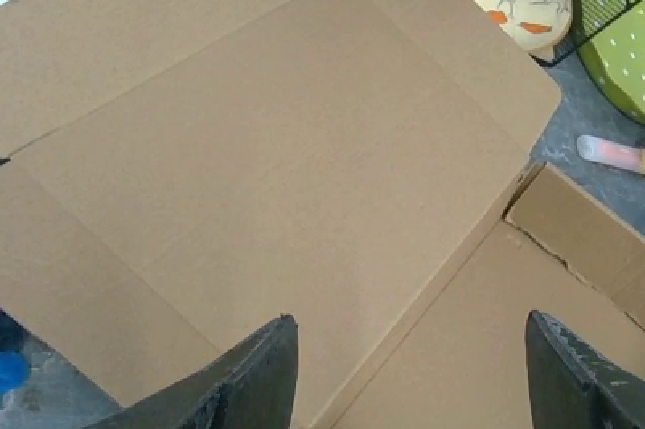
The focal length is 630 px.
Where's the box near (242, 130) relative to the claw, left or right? Left
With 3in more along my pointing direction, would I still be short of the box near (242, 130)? Yes
